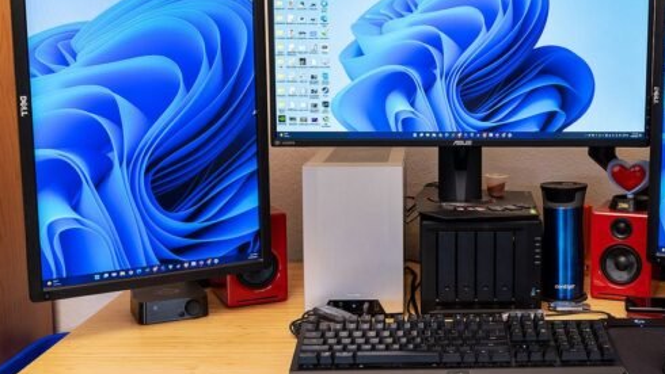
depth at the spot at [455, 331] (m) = 1.91
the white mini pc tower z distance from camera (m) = 2.10
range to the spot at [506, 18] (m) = 2.10
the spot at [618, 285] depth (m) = 2.17
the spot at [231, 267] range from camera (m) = 2.08
